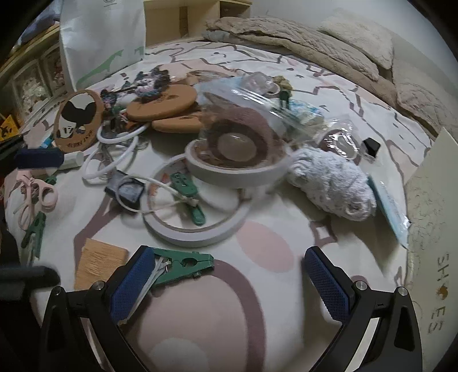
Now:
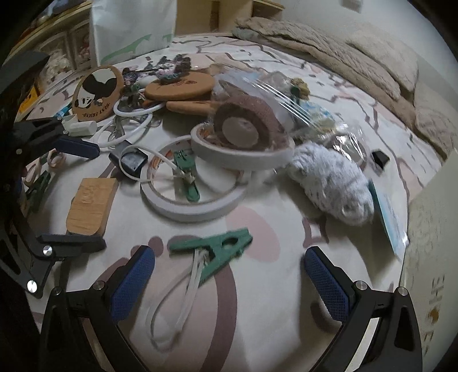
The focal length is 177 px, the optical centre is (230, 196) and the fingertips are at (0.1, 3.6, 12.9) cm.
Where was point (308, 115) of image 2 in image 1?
[298, 118]
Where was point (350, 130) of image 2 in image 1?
[341, 125]
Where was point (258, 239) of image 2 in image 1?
[270, 252]
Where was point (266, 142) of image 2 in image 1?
[264, 154]
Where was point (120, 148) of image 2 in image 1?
[115, 180]
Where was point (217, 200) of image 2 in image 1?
[225, 221]
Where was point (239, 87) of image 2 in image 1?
[228, 100]
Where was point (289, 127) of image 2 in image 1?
[282, 131]
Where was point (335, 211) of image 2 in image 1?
[339, 211]
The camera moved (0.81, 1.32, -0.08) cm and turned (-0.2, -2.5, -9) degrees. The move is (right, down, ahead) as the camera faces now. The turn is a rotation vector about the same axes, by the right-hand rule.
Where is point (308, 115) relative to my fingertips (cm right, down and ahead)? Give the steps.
Match in image 1: (298, 118)
Lens distortion: too large to triangulate
Estimated depth ≈ 15.3 cm
Right of the camera ≈ 7.8 cm
Down from the camera ≈ -8.3 cm
Offset = (right, down, depth) - fingertips = (7.8, -8.3, 15.3) - (0.1, 3.6, 12.9) = (7.7, -11.9, 2.4) cm
Between the fingers? no
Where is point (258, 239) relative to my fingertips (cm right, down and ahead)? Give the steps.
Match in image 1: (270, 252)
Lens distortion: too large to triangulate
Estimated depth ≈ 11.5 cm
Right of the camera = (x - centre x) · depth / focal length = (258 - 230) · 11.5 / 177 = 1.8 cm
Down from the camera = (y - centre y) · depth / focal length = (239 - 196) · 11.5 / 177 = 2.8 cm
Offset = (right, down, depth) - fingertips = (1.8, 2.8, 11.5) - (0.1, 3.6, 12.9) = (1.7, -0.8, -1.4) cm
Between the fingers? maybe
